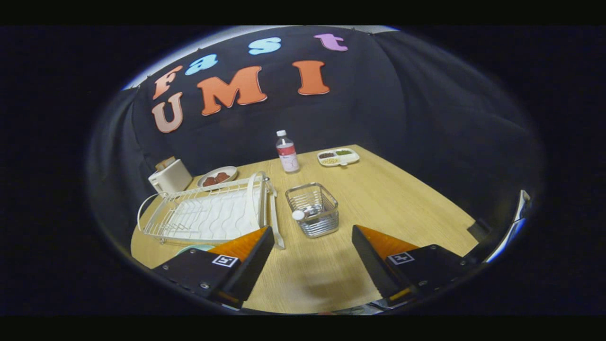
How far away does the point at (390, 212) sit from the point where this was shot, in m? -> around 0.300 m
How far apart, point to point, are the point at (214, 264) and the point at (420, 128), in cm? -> around 95.2 cm
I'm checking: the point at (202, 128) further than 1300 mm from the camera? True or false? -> false
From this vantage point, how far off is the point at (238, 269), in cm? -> around 7.0 cm
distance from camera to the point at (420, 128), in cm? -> around 63.8 cm
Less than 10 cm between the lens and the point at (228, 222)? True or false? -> false
